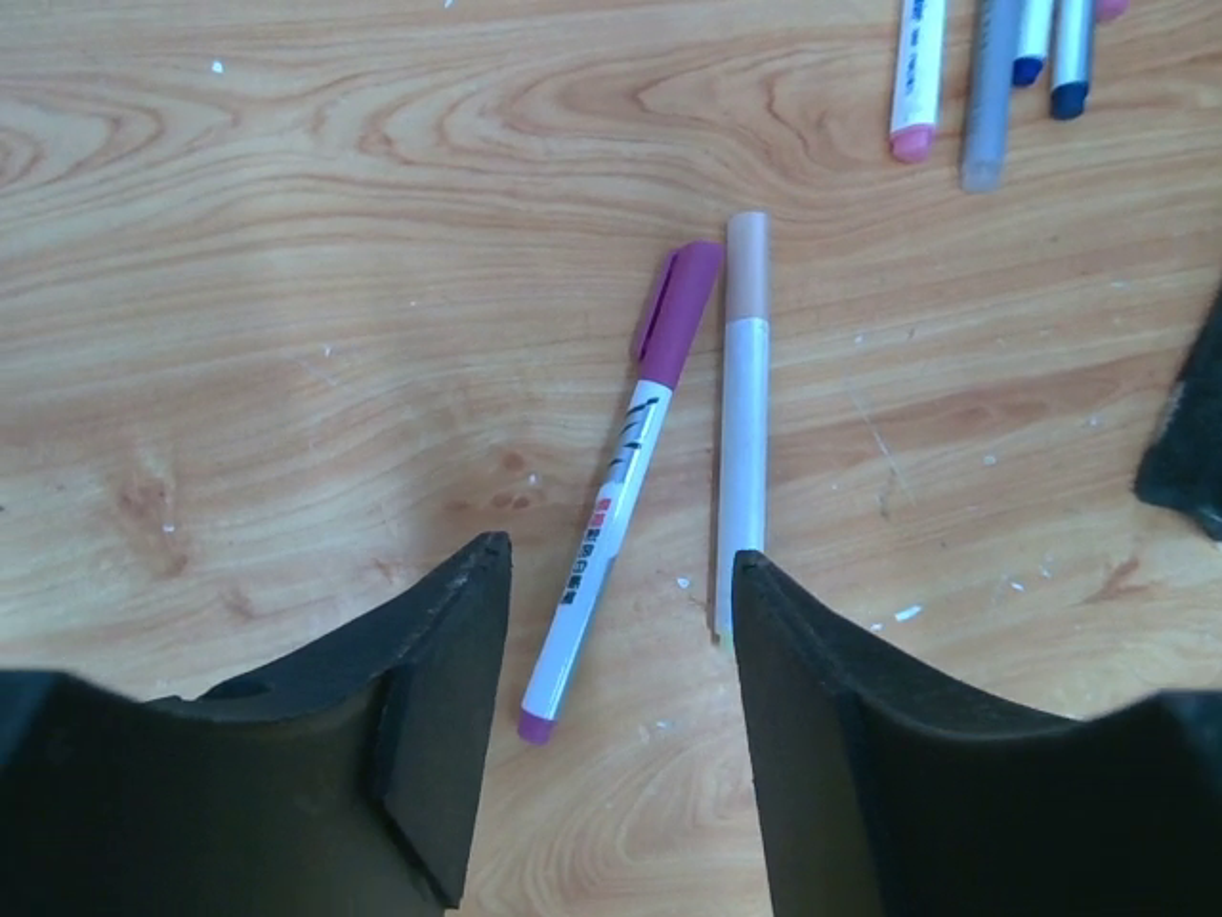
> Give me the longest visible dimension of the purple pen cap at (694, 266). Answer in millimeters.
Roughly 40 mm.
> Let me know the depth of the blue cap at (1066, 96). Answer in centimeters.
Estimated at 23.0 cm.
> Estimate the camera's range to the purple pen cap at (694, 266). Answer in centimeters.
20.3 cm, roughly.
